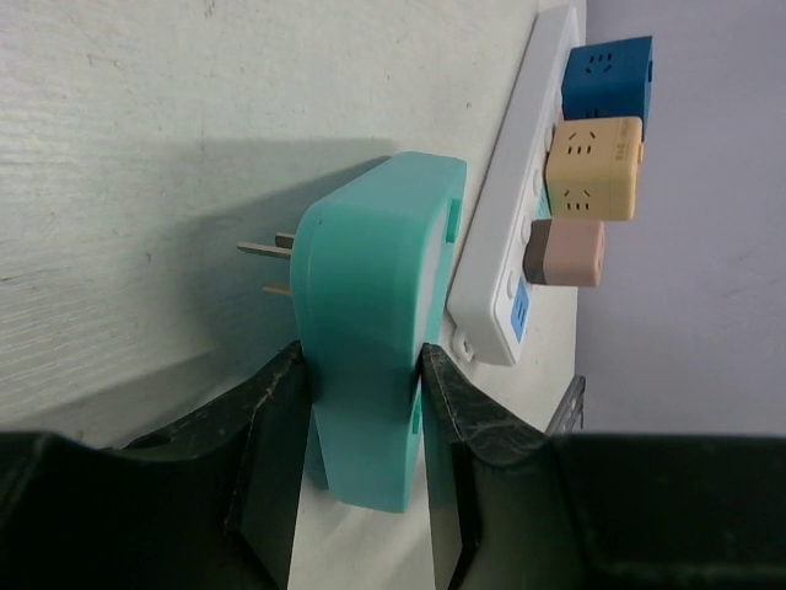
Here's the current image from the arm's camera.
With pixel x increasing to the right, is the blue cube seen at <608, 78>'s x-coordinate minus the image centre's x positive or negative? positive
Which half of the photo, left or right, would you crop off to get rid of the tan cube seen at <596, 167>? right
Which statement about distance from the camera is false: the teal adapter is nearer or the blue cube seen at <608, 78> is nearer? the blue cube is nearer
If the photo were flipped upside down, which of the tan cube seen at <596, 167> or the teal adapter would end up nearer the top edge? the teal adapter
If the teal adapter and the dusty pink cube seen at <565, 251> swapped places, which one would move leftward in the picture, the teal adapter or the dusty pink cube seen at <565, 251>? the dusty pink cube
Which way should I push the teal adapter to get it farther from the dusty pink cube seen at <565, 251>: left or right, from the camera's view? left
